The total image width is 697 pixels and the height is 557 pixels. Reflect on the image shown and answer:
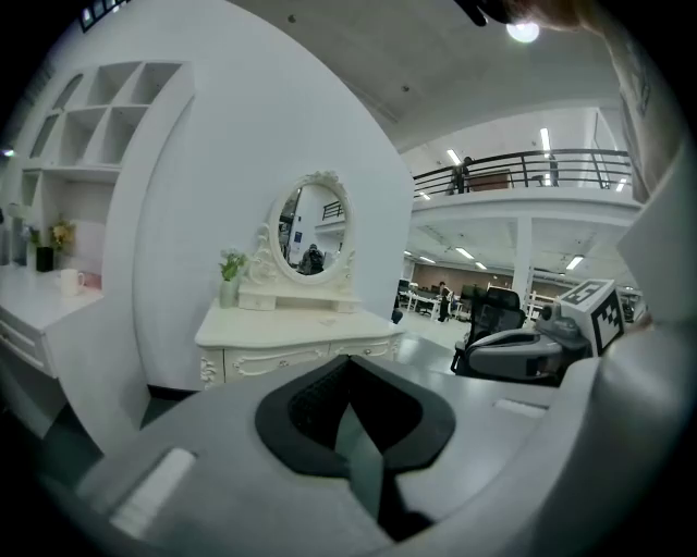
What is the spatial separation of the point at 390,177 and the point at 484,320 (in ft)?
5.39

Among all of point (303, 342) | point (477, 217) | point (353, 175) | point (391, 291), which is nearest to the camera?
point (303, 342)

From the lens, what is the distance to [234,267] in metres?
0.67

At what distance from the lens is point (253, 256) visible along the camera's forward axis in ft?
2.67

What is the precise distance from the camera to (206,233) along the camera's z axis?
0.68 metres

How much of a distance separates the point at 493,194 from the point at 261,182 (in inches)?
147.60

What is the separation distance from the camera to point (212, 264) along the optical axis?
718mm

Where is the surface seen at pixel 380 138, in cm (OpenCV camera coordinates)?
(28.5, -125.1, 122.4)

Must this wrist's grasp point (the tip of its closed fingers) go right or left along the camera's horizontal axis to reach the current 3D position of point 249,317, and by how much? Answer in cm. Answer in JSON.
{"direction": "left", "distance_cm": 44.7}

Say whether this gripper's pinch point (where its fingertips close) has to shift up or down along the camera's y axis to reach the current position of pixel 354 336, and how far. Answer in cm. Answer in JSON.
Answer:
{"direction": "down", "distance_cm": 22.6}

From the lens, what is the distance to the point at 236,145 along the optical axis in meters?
0.67

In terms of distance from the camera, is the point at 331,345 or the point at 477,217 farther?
the point at 477,217

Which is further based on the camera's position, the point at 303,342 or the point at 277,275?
the point at 277,275

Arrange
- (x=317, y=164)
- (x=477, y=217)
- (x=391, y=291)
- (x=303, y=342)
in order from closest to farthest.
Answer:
(x=303, y=342) → (x=317, y=164) → (x=391, y=291) → (x=477, y=217)

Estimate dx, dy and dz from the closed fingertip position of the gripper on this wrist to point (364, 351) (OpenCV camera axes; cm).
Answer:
(6.9, 33.1, 68.1)

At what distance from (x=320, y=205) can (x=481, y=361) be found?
3.611 feet

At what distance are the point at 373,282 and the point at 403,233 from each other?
599mm

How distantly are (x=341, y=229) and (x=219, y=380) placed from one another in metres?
1.08

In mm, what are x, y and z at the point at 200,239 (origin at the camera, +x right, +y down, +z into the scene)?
(-759, -188, 667)

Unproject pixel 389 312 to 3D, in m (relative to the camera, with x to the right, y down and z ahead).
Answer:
(0.390, 0.355, 1.556)

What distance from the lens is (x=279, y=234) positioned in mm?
891

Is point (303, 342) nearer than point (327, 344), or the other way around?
point (303, 342)

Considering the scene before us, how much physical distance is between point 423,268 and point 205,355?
714.9 centimetres

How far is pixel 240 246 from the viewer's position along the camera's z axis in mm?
784

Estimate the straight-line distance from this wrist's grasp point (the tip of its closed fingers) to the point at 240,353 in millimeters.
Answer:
545

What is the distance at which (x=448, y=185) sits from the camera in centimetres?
363.2

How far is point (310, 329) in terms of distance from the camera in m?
0.69
